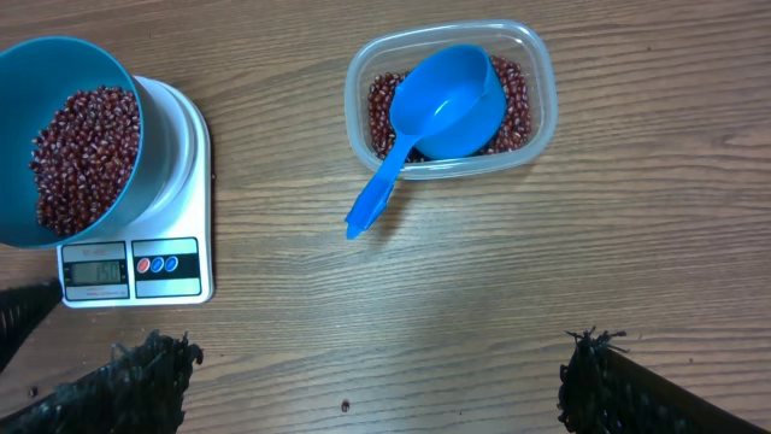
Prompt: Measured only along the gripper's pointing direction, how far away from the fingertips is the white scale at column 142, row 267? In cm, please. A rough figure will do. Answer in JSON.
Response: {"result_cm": 24}

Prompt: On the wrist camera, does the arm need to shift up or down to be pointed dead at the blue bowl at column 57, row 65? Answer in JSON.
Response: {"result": "up"}

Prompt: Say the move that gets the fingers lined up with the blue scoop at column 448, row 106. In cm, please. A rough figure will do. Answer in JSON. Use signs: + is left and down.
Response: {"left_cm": -6, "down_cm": -2}

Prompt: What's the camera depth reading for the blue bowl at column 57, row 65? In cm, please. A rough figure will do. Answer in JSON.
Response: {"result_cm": 33}

